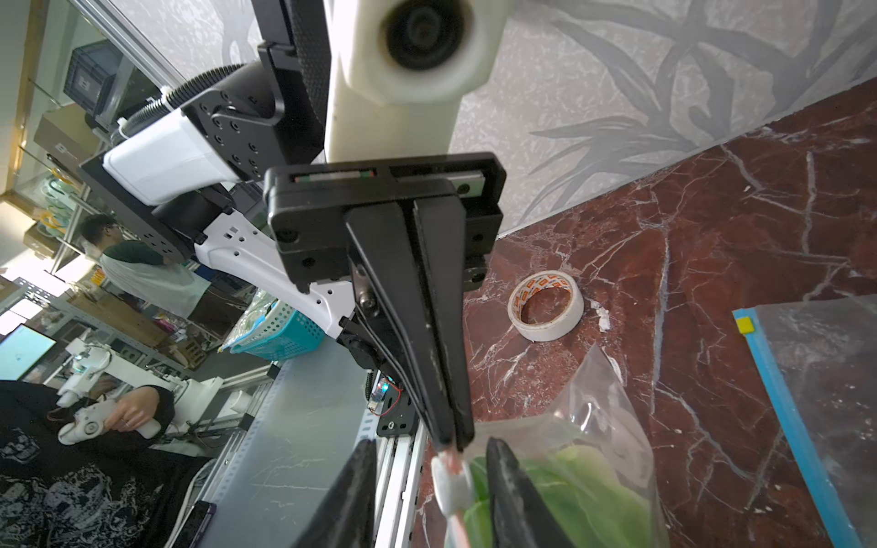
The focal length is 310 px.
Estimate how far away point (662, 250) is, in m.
0.37
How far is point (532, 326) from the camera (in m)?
0.39
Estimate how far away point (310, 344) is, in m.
0.72
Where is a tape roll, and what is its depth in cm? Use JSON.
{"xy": [552, 329], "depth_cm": 37.5}
